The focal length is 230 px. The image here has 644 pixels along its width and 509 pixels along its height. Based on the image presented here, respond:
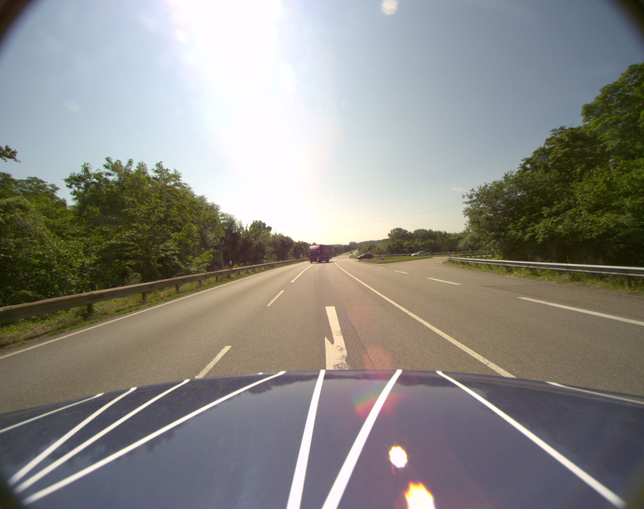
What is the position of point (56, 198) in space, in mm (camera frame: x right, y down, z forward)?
(-36163, -7944, 30614)

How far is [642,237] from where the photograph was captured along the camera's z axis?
13.8 metres

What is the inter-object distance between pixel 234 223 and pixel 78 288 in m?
18.9

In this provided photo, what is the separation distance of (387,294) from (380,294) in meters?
0.27

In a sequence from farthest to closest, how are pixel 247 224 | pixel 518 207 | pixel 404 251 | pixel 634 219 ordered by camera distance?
pixel 404 251 → pixel 247 224 → pixel 518 207 → pixel 634 219

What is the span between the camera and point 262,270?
24116 millimetres

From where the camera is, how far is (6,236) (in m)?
8.81

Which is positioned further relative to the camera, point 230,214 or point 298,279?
point 230,214

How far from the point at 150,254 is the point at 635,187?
3249 cm

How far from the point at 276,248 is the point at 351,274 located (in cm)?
4135

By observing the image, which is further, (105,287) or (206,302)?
(105,287)

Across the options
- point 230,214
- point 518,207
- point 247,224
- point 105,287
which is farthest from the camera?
point 247,224

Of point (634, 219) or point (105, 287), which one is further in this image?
point (634, 219)

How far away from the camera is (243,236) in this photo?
31.3 m

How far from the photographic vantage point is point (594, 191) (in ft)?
53.8

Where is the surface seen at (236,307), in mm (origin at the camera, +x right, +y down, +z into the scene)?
(-2843, 1659, 7404)

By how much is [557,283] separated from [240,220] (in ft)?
96.5

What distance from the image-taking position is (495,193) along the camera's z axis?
2342 cm

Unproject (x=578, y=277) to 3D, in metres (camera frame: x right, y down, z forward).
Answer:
(10.51, 0.85, 9.31)

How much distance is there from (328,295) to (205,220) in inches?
1105

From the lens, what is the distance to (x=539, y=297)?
24.4 ft

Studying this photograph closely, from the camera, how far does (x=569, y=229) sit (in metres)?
16.4

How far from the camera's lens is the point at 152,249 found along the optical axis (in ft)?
46.9
